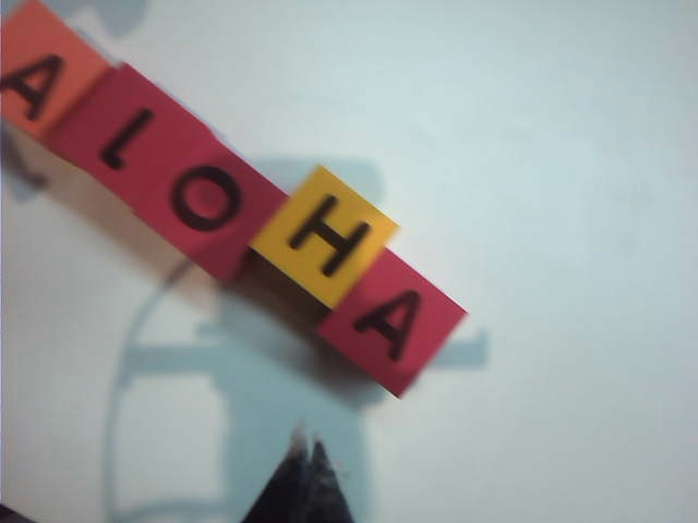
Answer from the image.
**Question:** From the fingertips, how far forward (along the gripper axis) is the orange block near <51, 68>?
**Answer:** Approximately 0.17 m.

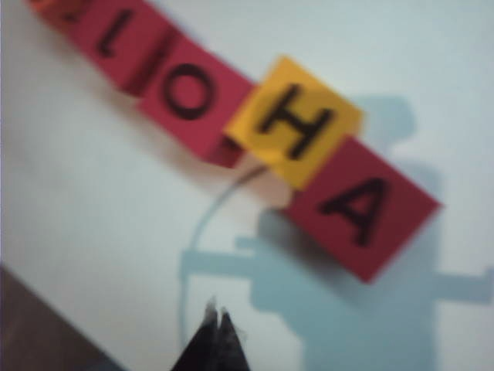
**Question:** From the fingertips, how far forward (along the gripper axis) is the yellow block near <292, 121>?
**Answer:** Approximately 0.10 m.

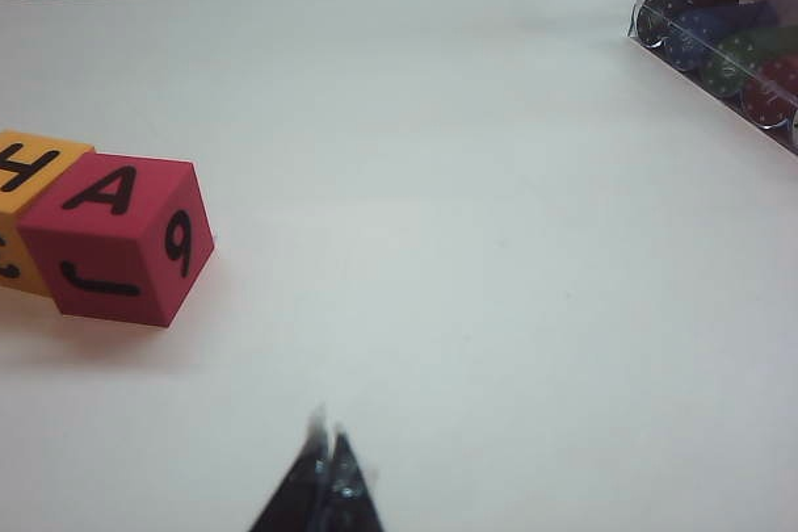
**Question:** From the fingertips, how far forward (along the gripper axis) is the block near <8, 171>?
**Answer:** Approximately 0.16 m.

